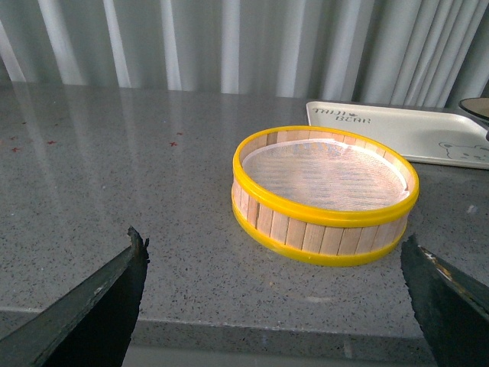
Looking down the gripper's axis, the fingertips are behind the steamer basket @ <319, 236> by fifteen centimetres.
Lining my fingers up with the steamer basket @ <319, 236> takes a sideways move of six centimetres right.
